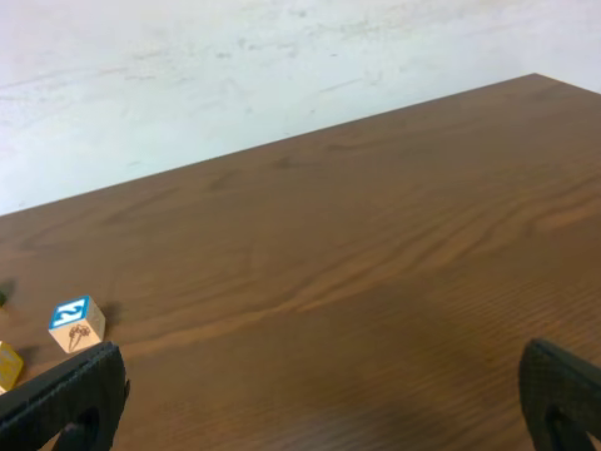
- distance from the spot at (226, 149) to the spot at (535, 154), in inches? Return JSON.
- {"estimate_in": 17}
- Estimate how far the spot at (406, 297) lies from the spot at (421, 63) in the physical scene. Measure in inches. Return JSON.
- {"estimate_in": 17}
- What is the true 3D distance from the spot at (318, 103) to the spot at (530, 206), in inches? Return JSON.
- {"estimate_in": 14}
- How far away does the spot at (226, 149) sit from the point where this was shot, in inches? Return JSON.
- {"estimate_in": 25}
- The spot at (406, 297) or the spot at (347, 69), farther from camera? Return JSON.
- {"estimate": "spot at (347, 69)"}
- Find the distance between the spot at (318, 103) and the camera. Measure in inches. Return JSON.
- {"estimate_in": 24}
